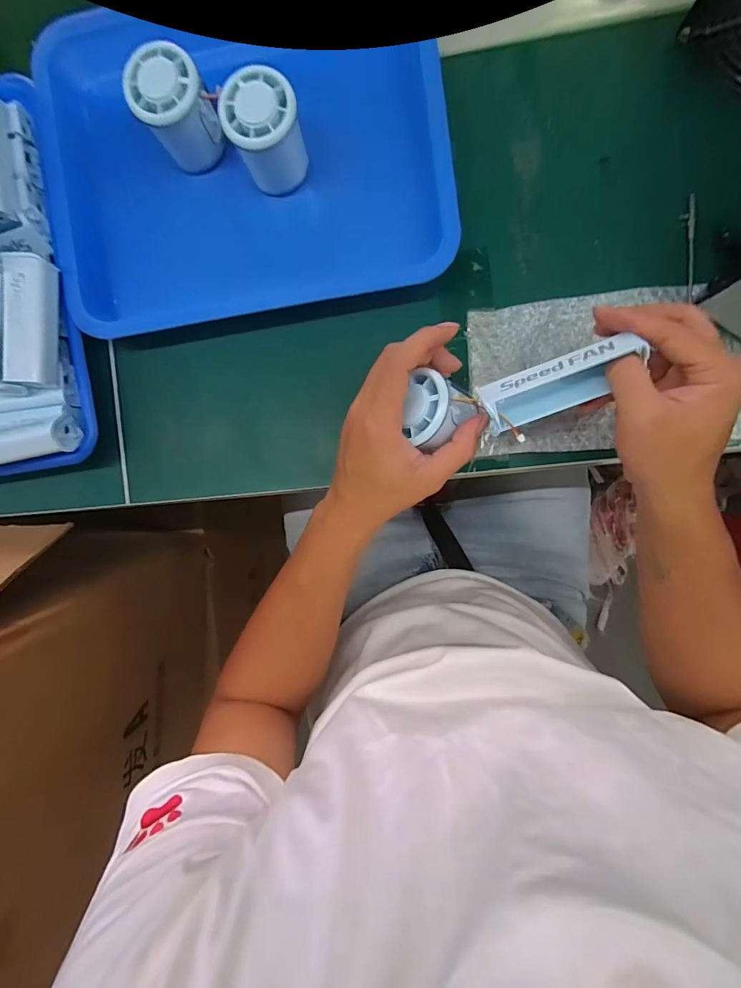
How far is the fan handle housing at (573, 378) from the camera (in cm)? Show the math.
Edges: (485, 412), (650, 347)
Physical size ≈ 11.8 cm
Apparent size = √((650 − 485)² + (412 − 347)²) = 177 px
Focal length ≈ 420 px
Depth = focal length × physical size ÷ apparent size = 420 × 11.8 ÷ 177 = 28.0 cm
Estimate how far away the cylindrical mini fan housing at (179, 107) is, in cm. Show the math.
Edges: (143, 45), (202, 174)
Physical size ≈ 11.4 cm
Apparent size = √((202 − 143)² + (174 − 45)²) = 142 px
Depth = focal length × physical size ÷ apparent size = 420 × 11.4 ÷ 142 = 33.7 cm
